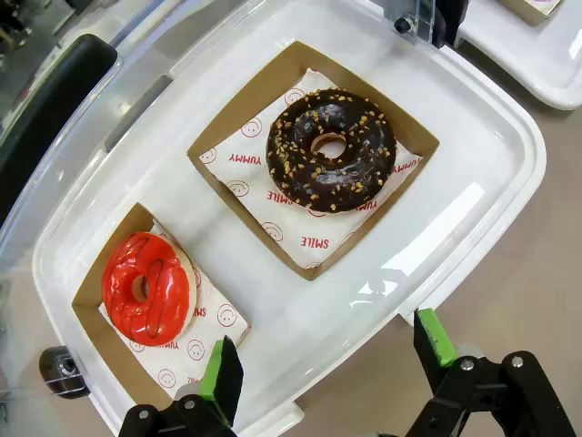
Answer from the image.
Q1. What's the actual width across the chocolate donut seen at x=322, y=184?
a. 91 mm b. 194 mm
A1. a

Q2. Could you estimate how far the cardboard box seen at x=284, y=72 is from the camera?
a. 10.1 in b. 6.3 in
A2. a

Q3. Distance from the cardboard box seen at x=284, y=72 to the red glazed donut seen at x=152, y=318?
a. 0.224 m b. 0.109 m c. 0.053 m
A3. a

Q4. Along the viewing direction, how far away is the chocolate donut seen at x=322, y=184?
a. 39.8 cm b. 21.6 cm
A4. b

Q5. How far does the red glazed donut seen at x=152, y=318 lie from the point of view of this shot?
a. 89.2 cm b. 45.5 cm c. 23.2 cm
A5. c

